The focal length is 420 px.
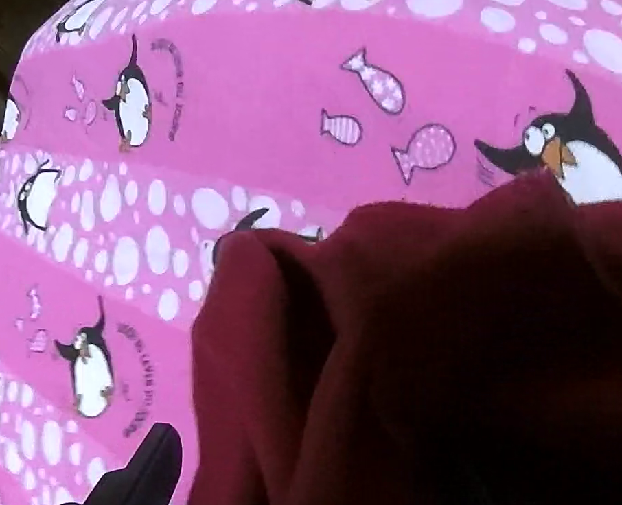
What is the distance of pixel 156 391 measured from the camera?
0.17m

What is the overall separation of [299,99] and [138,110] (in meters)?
0.09

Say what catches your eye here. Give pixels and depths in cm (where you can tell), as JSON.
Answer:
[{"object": "dark maroon fleece garment", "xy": [454, 394]}, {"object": "pink penguin-print sheet", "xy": [316, 86], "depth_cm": 13.4}]

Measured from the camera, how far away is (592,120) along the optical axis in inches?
3.86

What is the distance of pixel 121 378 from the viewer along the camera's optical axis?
0.593 ft

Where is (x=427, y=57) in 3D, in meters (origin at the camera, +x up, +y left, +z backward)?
(0.063, -0.036, -0.120)

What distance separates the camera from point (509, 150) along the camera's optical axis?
0.11m

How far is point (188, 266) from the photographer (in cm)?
17.9

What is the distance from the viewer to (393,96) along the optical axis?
0.12m

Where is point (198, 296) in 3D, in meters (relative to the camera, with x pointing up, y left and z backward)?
(-0.018, 0.048, -0.175)

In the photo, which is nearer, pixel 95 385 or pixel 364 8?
pixel 364 8

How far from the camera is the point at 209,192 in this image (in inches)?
6.53

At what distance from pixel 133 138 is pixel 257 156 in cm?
8.1

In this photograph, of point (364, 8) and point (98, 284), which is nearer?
point (364, 8)

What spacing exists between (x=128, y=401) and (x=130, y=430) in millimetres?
14

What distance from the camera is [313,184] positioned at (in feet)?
0.46

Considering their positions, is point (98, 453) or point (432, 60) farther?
point (98, 453)

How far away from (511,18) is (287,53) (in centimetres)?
8.0
